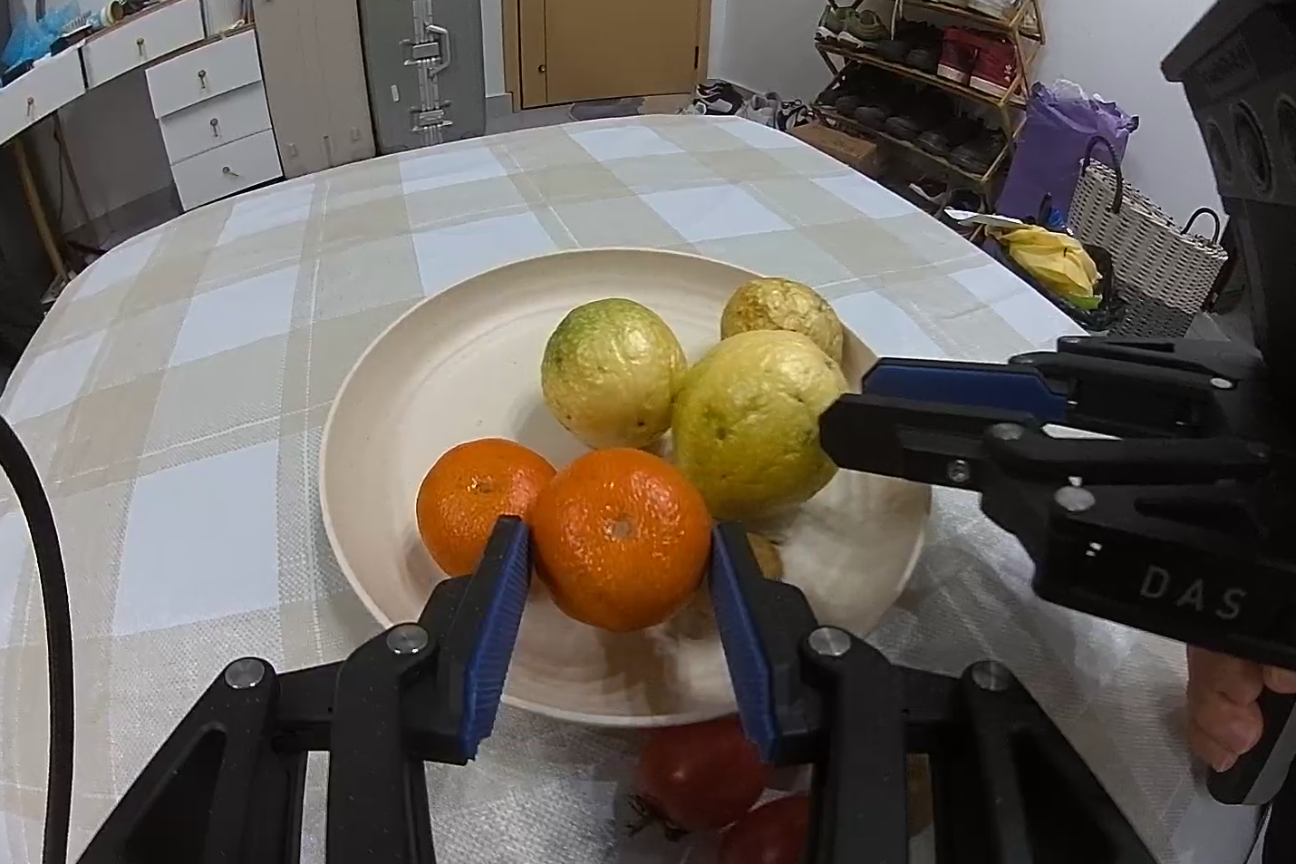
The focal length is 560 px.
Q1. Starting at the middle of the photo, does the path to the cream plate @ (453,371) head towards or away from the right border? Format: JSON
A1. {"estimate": "away from"}

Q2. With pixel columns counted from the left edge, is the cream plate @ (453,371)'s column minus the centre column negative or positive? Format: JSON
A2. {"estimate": "negative"}

